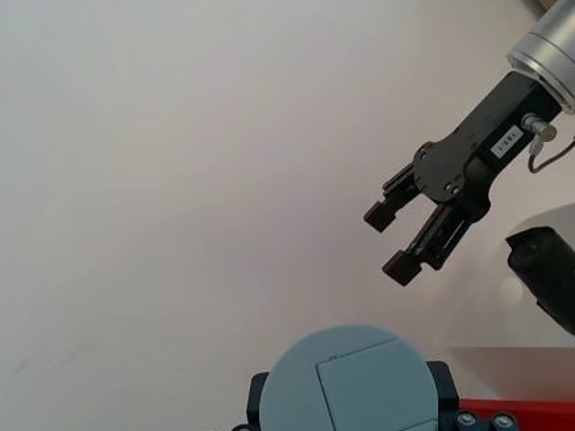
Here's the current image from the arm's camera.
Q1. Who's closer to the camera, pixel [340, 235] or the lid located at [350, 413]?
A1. lid located at [350, 413]

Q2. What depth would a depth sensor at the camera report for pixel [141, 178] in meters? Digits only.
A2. 0.523

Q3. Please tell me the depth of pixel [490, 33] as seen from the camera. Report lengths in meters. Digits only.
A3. 0.760

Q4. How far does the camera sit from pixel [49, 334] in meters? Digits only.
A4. 0.459

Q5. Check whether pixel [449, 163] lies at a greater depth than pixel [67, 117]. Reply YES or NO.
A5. NO

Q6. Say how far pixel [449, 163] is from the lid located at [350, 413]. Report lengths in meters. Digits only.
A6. 0.218

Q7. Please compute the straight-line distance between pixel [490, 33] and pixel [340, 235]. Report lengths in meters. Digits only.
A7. 0.425

